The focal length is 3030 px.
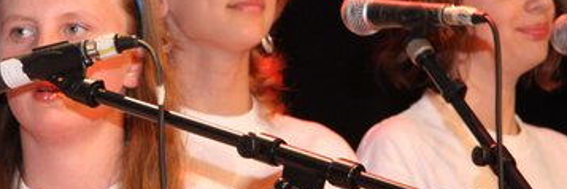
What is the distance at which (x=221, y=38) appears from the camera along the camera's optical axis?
22.4 ft

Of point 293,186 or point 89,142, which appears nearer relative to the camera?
point 293,186

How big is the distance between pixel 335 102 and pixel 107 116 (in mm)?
2785

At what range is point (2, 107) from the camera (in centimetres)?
611

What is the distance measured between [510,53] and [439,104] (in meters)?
0.21

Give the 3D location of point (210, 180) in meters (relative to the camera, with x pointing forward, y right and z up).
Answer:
(6.16, -0.15, -0.17)

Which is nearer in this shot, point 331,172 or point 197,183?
point 331,172

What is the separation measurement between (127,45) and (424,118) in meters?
3.01

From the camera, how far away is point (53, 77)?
4433mm

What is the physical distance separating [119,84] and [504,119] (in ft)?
5.67

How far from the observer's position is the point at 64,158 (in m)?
5.71

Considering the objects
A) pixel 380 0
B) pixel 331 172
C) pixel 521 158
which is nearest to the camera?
pixel 331 172

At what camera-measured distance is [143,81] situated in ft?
19.9

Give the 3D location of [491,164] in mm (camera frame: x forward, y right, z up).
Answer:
(5420, 371, -125)

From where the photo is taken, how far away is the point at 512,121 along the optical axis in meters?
7.50

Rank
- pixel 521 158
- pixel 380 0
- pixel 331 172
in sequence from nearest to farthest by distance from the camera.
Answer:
pixel 331 172, pixel 380 0, pixel 521 158

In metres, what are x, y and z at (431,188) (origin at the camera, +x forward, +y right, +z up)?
(7.01, 0.34, -0.22)

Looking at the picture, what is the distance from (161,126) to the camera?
14.1 ft

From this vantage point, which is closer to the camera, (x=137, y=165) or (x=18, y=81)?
(x=18, y=81)

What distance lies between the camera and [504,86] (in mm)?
7449

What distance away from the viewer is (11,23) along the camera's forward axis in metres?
5.71

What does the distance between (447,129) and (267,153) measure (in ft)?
9.68

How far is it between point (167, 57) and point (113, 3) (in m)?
0.34
